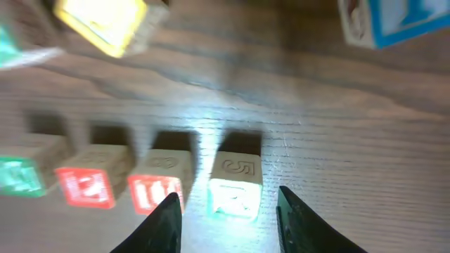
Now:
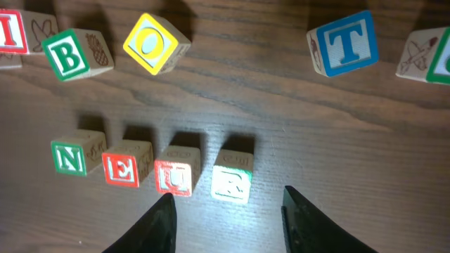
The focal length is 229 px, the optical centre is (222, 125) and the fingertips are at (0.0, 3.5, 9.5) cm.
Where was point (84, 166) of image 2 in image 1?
[38, 185]
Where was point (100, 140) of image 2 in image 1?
[59, 147]
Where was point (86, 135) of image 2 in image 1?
[39, 141]
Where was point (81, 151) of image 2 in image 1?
[33, 164]
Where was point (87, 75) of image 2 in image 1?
[24, 60]
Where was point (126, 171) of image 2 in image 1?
[93, 189]
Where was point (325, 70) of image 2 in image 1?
[374, 37]
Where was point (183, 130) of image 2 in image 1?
[166, 129]
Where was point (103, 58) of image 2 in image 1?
[40, 35]
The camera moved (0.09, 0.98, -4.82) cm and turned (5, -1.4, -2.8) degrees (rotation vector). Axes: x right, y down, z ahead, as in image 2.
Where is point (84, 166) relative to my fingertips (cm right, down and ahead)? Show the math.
Same point in image 1: (38, 185)
Lens distortion: small
With the camera's turn undone = (38, 185) rotated by (-5, 1.4, 2.8) degrees = (39, 196)
Parallax in x = 39 − 84 = -45 px
Pixels from centre = 39 − 222 = -183 px
Depth = (focal length × move right − pixels from centre × move ahead) / parallax = (229 × 0.09 − (-183) × (-4.82)) / (-45) = (20.61 − 882.06) / (-45) = -861.45 / (-45) = 19.1 cm
Right of the camera = (x − centre x) × depth / focal length = (84 − 222) × 19.1 / 229 = -11.5 cm
Down from the camera = (y − centre y) × depth / focal length = (166 − 125) × 19.1 / 229 = 3.4 cm
From the fingertips = (right, down, depth) − fingertips = (-11.5, 3.4, 19.1) − (0.0, 3.5, 9.5) = (-11.5, -0.1, 9.6) cm
Would the fingertips close on that exact spot? no
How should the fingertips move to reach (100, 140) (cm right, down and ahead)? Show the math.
Same point in image 1: (59, 147)
Lens distortion: small
With the camera's turn undone = (59, 147) rotated by (-5, 1.4, 2.8) degrees = (64, 159)
Parallax in x = 64 − 100 = -36 px
Pixels from centre = 64 − 222 = -158 px
Depth = (focal length × move right − pixels from centre × move ahead) / parallax = (229 × 0.09 − (-158) × (-4.82)) / (-36) = (20.61 − 761.56) / (-36) = -740.95 / (-36) = 20.6 cm
Right of the camera = (x − centre x) × depth / focal length = (100 − 222) × 20.6 / 229 = -11.0 cm
Down from the camera = (y − centre y) × depth / focal length = (140 − 125) × 20.6 / 229 = 1.3 cm
From the fingertips = (right, down, depth) − fingertips = (-11.0, 1.3, 20.6) − (0.0, 3.5, 9.5) = (-11.0, -2.2, 11.1) cm
Would the fingertips close on that exact spot? no
